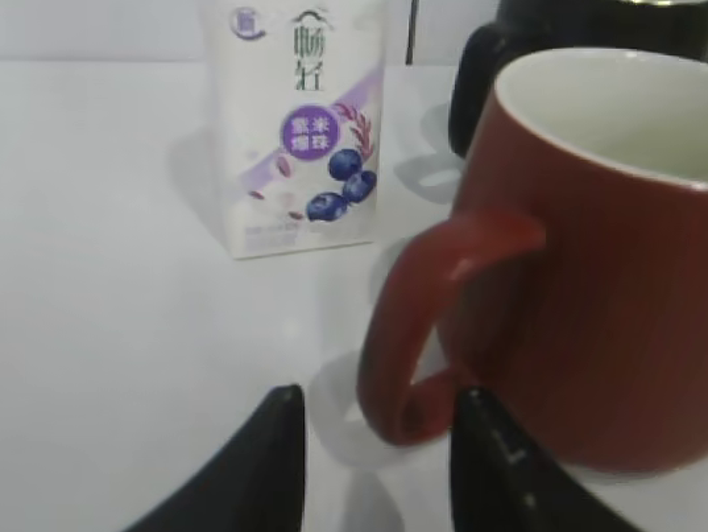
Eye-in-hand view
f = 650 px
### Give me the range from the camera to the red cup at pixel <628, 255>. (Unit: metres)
0.13 m

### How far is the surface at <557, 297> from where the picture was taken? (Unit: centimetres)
14 cm

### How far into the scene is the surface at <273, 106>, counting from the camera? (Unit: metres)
0.20 m

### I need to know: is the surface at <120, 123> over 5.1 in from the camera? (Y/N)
Y

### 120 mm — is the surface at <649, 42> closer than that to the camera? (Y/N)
N

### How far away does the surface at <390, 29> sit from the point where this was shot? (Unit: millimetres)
390 mm

